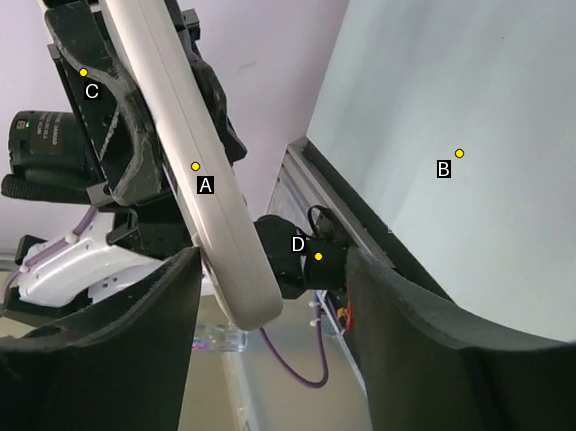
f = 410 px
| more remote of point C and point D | Point D. |
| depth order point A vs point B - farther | Point B. |
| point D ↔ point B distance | 19 cm. |
